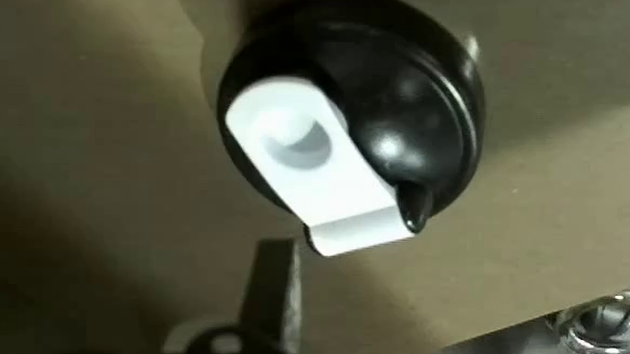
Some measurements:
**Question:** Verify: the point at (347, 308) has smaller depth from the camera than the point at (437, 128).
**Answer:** no

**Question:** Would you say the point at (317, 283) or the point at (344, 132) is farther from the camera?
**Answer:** point at (317, 283)

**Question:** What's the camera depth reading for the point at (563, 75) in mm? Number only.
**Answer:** 267

